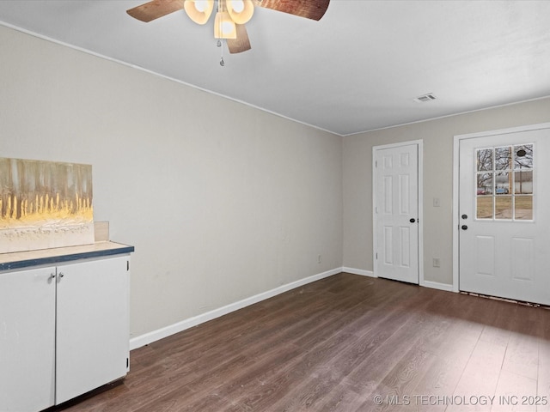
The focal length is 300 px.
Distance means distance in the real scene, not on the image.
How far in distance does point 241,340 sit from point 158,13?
252 cm

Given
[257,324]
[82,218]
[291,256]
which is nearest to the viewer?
[82,218]

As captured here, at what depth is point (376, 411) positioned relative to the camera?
1794mm

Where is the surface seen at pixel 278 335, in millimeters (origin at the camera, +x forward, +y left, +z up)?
(2809, -29, -1227)

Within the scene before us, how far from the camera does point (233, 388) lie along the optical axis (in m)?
2.02

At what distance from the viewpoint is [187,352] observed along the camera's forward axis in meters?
2.48

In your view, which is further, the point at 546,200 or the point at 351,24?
the point at 546,200

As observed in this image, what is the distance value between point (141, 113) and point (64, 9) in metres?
0.90

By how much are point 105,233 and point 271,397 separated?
1759 mm

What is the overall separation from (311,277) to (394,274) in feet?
4.22

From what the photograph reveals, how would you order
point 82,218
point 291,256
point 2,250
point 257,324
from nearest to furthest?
point 2,250 → point 82,218 → point 257,324 → point 291,256

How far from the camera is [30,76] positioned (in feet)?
6.82

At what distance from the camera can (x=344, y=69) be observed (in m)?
2.62

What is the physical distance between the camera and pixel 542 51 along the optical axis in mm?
2334

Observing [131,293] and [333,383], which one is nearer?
[333,383]

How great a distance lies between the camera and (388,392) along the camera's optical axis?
6.45ft

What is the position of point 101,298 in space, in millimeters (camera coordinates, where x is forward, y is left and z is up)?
(1995, 1167, -623)

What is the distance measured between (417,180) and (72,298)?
4.30 m

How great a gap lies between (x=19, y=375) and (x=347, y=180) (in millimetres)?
4630

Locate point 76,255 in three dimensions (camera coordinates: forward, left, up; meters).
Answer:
(1.88, 1.26, -0.31)

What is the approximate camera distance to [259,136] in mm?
3717

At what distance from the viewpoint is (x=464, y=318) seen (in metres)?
3.15
